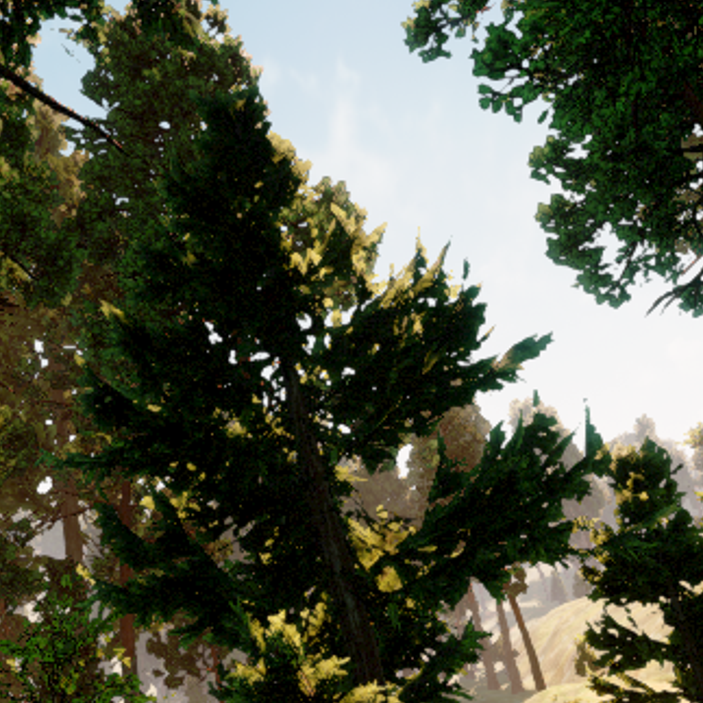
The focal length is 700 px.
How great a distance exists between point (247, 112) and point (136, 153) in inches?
550

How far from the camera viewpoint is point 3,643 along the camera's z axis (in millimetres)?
15316

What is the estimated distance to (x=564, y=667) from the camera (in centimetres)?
6997

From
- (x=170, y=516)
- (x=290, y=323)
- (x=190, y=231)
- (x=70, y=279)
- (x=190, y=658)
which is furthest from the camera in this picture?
(x=190, y=658)

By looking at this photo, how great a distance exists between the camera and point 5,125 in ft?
73.1

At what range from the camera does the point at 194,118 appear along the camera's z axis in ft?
89.9

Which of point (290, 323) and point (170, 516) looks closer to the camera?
point (170, 516)

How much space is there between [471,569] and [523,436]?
1.52 meters

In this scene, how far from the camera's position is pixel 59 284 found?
21.2m

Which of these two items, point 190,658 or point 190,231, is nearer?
point 190,231

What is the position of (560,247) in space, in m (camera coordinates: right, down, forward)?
(5.38, -2.67, 20.23)

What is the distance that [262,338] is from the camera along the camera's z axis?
800cm

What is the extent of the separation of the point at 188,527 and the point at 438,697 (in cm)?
4211

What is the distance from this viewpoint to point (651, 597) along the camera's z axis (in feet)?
39.1

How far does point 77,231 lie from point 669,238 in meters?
17.7

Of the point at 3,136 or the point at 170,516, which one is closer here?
the point at 170,516

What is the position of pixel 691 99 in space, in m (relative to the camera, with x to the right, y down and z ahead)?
(8.63, -6.47, 20.69)

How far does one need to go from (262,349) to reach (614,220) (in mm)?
14634

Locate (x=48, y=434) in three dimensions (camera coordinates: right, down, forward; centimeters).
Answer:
(-2173, 596, 4659)

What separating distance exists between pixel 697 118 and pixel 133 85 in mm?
16326

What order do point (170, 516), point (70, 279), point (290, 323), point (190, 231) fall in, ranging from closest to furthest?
point (170, 516), point (290, 323), point (190, 231), point (70, 279)

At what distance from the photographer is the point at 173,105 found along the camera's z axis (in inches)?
928

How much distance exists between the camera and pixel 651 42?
12789mm
